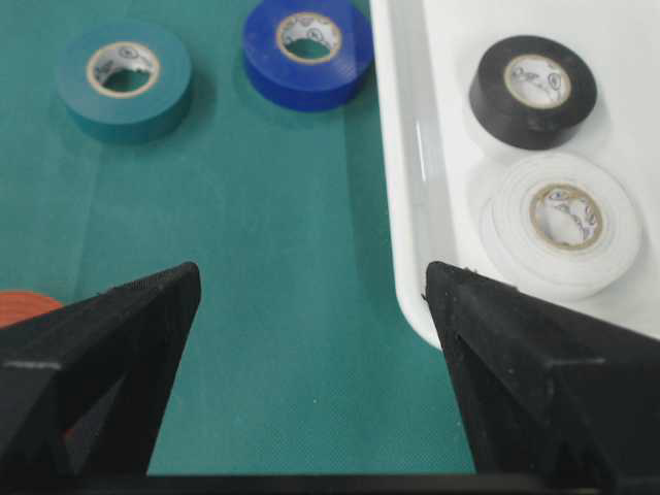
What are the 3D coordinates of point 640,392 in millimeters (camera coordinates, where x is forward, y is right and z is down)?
(81, 38, 16)

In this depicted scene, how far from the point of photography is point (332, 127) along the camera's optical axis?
364mm

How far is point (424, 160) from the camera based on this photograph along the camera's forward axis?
0.356 m

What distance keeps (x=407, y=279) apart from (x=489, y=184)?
98mm

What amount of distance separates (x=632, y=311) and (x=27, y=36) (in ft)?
1.158

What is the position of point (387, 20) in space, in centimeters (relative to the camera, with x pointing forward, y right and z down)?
(34.4, 3.1, -12.2)

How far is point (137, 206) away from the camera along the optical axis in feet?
1.095

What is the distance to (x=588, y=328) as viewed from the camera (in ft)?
0.338

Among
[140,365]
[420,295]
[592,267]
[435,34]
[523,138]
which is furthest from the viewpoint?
[435,34]

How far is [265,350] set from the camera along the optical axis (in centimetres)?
30.9

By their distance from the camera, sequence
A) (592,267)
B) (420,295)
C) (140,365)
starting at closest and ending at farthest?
1. (140,365)
2. (420,295)
3. (592,267)

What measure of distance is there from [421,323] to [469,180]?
0.107 m

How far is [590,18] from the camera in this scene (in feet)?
1.346

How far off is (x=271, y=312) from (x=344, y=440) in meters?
0.068

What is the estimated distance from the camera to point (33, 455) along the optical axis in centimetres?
8.2

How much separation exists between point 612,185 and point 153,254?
231 millimetres

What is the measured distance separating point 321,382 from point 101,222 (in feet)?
0.436

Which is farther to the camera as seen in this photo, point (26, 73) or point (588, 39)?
point (588, 39)

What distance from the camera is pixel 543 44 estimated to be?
14.60 inches

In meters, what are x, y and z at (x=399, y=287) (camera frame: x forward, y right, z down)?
(0.286, 0.031, 0.012)

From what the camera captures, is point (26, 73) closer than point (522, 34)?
Yes

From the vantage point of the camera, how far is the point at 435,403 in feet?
1.001

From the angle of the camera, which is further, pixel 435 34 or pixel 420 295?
pixel 435 34
